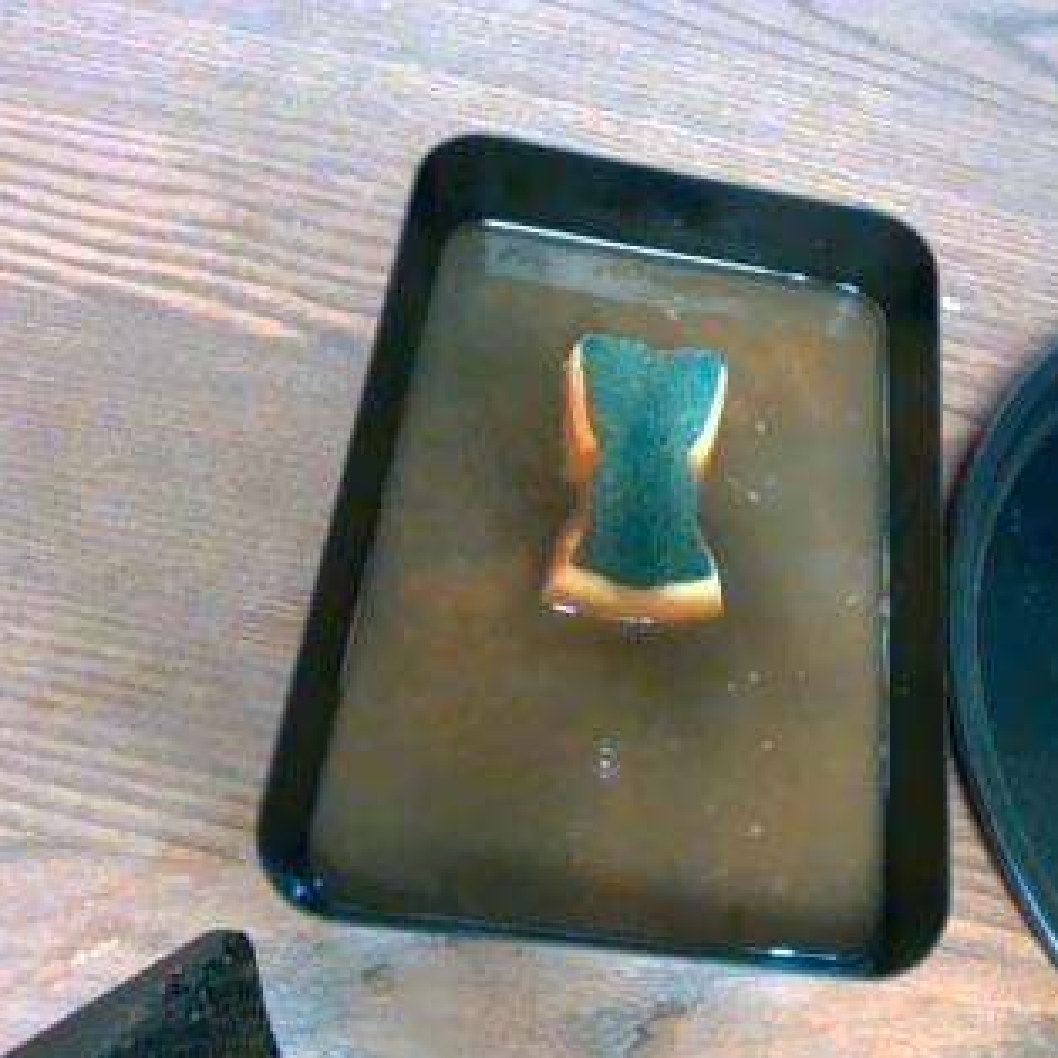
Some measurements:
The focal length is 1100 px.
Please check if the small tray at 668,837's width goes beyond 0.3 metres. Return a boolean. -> False
